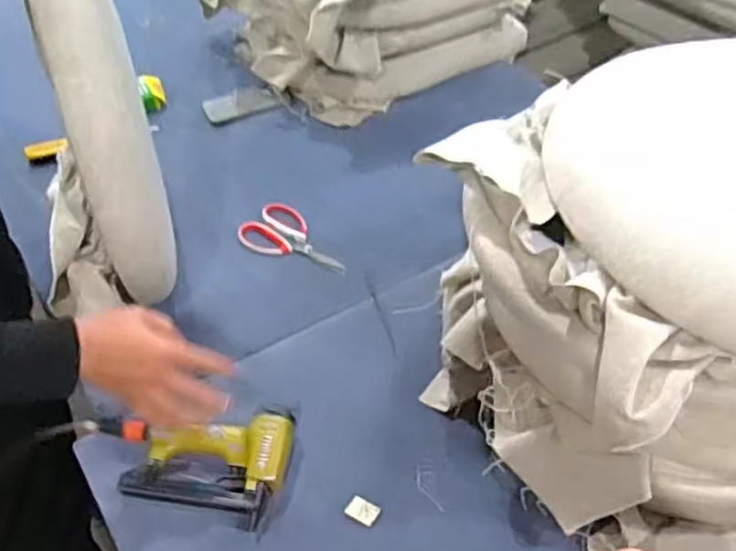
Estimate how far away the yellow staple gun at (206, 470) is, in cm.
85.0
